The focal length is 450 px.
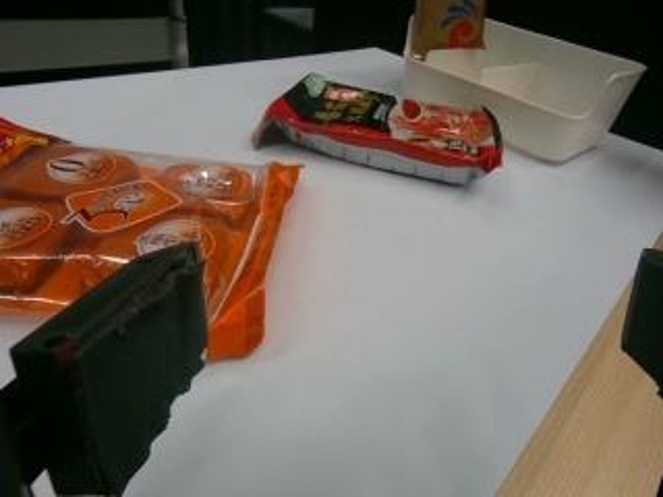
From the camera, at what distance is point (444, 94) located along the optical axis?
1.573 feet

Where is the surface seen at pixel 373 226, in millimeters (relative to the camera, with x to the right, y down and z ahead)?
(30, -15, 308)

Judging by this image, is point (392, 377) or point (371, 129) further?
point (371, 129)

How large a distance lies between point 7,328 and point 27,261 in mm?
30

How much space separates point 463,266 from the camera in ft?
0.925

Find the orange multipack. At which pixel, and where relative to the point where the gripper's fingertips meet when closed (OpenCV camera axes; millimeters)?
[98, 222], offset (-138, -21, 127)

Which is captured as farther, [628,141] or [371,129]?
[628,141]

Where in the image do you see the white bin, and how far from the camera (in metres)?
[543,88], 0.516 metres

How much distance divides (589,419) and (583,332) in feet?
0.165

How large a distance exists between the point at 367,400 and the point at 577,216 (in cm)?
26.0

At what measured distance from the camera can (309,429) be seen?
182 mm

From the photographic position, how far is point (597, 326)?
0.814 feet

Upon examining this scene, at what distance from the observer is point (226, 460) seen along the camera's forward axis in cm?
16.9

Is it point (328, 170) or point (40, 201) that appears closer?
point (40, 201)

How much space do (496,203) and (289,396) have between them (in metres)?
0.240

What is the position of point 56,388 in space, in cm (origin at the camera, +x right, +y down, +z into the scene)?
(-3.3, 1.7, 5.8)

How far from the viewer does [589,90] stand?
479 mm

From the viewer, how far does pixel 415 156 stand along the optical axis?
355 mm

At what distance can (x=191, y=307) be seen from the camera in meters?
0.084
